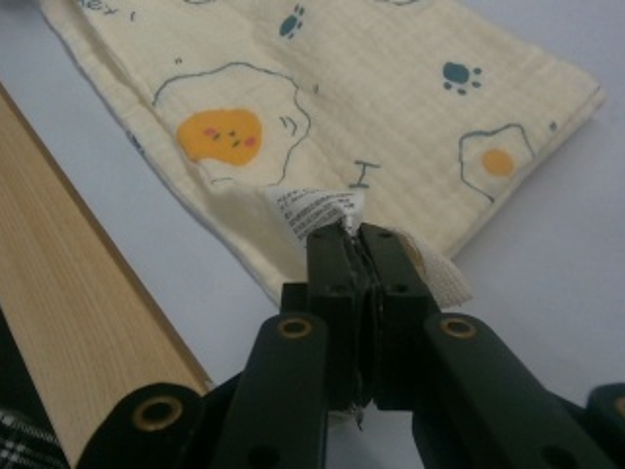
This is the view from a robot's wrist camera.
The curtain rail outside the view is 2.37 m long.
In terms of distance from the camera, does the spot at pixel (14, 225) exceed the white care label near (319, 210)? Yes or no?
Yes
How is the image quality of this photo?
It is dim, slightly soft and grainy.
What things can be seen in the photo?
A black gripper, a cream cloth printed with eggs and paw prints, a white label, a pale surface, a light wooden strip and a bit of plaid fabric.
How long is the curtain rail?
2.37 m
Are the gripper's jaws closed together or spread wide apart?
Closed together
